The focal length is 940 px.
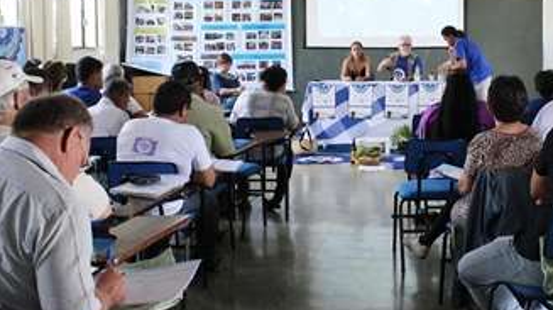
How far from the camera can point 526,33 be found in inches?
512

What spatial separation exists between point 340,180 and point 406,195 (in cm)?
373

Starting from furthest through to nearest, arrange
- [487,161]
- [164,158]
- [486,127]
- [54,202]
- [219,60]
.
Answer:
[219,60]
[486,127]
[164,158]
[487,161]
[54,202]

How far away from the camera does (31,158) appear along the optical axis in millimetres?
2122

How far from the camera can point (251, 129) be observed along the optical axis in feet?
23.6

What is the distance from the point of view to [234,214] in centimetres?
650

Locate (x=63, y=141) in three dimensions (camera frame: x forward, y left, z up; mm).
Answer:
(2222, 494, 32)

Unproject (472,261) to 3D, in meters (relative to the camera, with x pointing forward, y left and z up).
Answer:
(3.53, -0.75, -0.41)

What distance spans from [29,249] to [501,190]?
2215mm

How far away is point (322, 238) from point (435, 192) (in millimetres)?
1258

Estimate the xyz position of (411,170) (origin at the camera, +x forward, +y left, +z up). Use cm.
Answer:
(521, -76, -9)

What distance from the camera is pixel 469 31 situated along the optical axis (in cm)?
1300

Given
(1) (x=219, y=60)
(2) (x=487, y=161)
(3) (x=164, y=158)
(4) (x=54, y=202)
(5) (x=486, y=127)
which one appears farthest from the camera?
(1) (x=219, y=60)

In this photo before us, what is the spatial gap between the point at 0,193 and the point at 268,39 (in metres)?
11.6

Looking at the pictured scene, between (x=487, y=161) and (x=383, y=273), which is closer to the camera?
(x=487, y=161)

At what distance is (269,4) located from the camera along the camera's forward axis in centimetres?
1341

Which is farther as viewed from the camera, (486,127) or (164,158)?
(486,127)

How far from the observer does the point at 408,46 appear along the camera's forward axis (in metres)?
11.7

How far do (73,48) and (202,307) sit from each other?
831cm

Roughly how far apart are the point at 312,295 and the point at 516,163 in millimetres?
1380

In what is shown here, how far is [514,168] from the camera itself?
12.8 feet

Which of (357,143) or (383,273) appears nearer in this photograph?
(383,273)

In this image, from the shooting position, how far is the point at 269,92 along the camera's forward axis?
7.54m
